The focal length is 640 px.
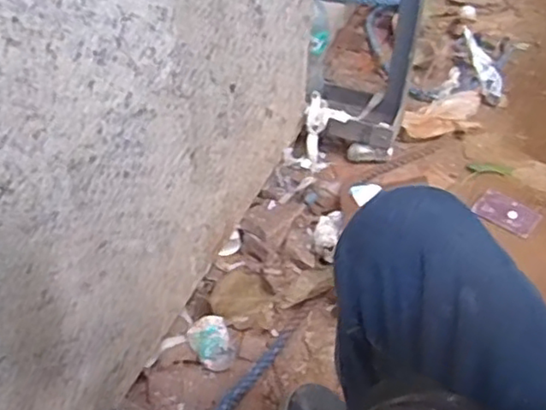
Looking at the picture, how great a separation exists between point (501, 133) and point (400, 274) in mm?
1158

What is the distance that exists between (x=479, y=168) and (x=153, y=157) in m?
0.91

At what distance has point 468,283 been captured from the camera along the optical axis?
19.59 inches

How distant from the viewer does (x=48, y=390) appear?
691 mm

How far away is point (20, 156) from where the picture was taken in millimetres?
551

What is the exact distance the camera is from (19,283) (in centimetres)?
59.1

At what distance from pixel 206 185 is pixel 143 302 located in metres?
0.21

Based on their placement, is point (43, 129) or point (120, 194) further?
point (120, 194)

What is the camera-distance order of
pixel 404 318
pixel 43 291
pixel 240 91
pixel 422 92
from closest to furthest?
pixel 404 318 < pixel 43 291 < pixel 240 91 < pixel 422 92

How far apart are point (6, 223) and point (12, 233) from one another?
16 mm

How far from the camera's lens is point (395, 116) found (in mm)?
1473

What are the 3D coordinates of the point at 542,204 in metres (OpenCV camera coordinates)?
(0.566, -0.001, 1.335)

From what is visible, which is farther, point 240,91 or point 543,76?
point 543,76

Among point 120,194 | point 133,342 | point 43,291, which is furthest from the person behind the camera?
point 133,342

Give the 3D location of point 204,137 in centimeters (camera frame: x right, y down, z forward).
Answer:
(-9.7, -9.6, 91.7)

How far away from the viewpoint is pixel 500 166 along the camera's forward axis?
146.4cm

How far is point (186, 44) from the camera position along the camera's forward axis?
2.573 ft

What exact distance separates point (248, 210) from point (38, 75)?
0.68 meters

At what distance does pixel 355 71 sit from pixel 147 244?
111.9cm

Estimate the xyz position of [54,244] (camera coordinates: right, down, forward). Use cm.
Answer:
(-21.6, 3.9, 62.9)

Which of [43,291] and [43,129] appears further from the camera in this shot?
[43,291]

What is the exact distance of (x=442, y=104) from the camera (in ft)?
5.18

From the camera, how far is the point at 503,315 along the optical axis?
1.650 ft
